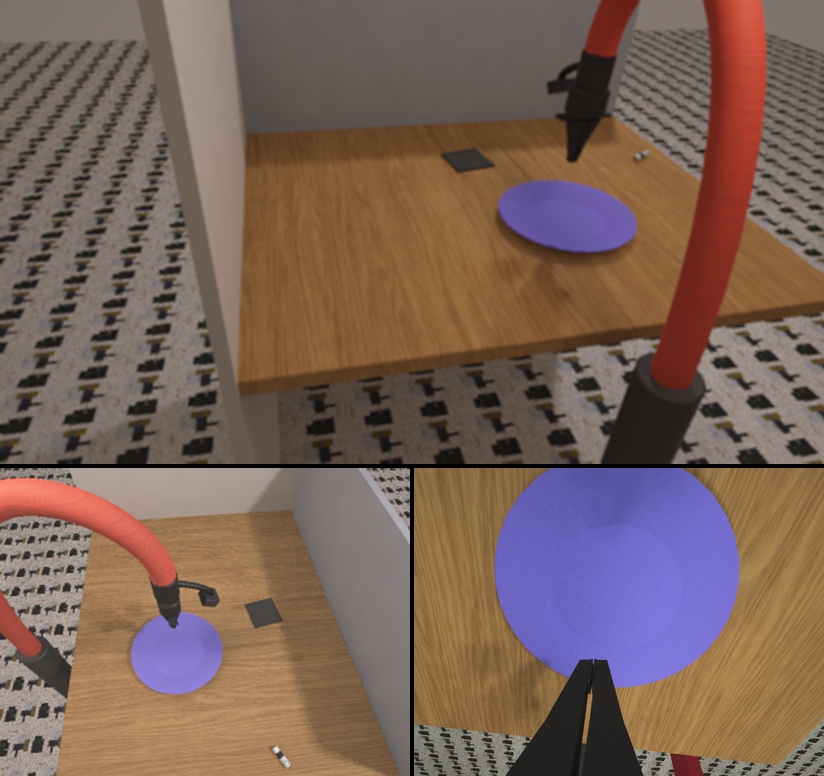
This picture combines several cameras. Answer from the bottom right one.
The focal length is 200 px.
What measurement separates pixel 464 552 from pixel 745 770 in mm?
2656

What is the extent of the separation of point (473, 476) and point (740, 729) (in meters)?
0.505

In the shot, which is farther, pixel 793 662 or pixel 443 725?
pixel 443 725

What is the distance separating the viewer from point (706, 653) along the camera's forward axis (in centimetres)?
27.8

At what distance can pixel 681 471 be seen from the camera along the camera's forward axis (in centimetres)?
16.8

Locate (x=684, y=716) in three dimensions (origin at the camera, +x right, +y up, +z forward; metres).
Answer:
(0.109, -0.157, 0.338)

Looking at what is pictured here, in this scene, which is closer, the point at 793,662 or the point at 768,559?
the point at 768,559

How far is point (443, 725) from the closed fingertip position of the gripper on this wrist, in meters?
0.403

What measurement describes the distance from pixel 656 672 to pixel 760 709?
0.667 ft

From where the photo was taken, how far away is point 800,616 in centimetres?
25.1

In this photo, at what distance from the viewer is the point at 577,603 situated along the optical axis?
0.240 metres

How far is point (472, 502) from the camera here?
19.6 cm

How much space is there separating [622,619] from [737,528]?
155mm

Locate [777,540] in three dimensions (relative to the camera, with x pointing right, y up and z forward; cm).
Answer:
(16.5, 8.4, 21.0)

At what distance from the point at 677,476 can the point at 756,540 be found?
0.358 feet

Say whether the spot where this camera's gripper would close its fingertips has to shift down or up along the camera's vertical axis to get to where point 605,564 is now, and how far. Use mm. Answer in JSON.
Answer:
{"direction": "up", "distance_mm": 89}

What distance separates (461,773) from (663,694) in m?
2.705

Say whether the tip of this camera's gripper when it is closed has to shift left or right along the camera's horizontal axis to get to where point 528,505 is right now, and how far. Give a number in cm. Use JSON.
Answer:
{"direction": "left", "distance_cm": 6.6}

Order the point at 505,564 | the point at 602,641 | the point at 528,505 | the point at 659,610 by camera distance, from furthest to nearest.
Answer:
1. the point at 602,641
2. the point at 659,610
3. the point at 505,564
4. the point at 528,505

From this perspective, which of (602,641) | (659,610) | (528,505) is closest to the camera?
(528,505)

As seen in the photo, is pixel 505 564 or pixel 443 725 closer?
pixel 505 564

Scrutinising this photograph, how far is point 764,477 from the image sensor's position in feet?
0.607

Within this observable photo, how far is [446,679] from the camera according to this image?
0.303 metres

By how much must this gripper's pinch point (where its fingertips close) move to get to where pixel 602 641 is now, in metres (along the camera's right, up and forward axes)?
(-0.006, 0.001, 0.141)

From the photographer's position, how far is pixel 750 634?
26.3 cm

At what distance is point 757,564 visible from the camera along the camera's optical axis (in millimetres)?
221

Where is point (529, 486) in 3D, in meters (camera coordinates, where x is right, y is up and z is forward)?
(-0.077, 0.116, 0.174)
